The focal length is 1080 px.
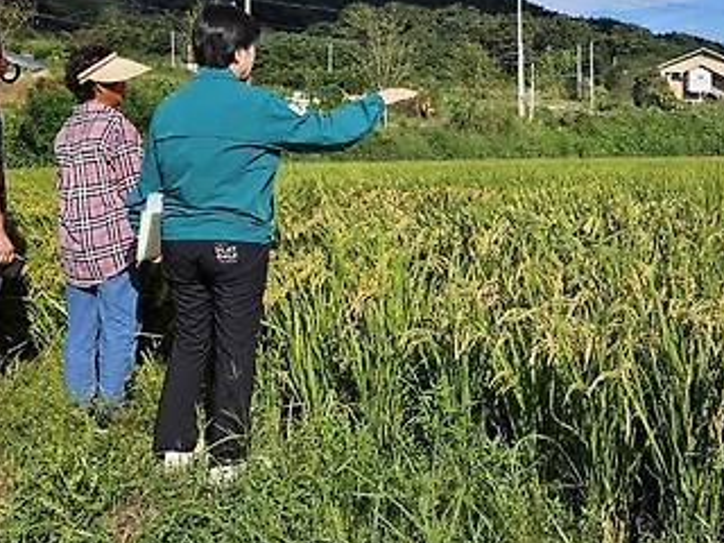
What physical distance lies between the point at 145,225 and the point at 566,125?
31.1 meters

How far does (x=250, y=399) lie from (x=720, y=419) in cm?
197

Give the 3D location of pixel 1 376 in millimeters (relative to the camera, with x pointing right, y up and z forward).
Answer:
(-1786, -512, 5531)

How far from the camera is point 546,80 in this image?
5731 cm

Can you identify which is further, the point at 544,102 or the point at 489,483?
the point at 544,102

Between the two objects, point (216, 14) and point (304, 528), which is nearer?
point (304, 528)

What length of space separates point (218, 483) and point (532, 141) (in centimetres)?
2814

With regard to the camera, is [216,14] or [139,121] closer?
[216,14]

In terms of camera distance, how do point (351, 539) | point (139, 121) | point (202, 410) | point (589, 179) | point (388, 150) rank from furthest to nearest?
point (388, 150) > point (139, 121) > point (589, 179) > point (202, 410) > point (351, 539)

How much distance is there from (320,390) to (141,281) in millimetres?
1411

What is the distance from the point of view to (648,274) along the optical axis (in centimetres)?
378

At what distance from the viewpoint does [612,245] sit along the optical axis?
4.99 m

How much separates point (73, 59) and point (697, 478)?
331 centimetres

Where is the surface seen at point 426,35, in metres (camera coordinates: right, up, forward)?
(4.40, 16.13, 72.41)

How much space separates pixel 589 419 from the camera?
10.6 feet

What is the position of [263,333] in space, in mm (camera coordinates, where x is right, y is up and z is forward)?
(-432, -270, 4853)

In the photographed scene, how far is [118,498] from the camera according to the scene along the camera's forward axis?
12.7 ft

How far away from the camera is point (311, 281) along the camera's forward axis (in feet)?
15.1

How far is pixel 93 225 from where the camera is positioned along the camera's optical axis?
4.85 meters

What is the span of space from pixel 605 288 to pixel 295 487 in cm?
140

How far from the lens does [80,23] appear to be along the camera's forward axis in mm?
71787

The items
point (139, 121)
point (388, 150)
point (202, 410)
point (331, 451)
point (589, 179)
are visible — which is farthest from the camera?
point (388, 150)

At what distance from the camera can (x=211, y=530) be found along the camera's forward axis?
3.42m
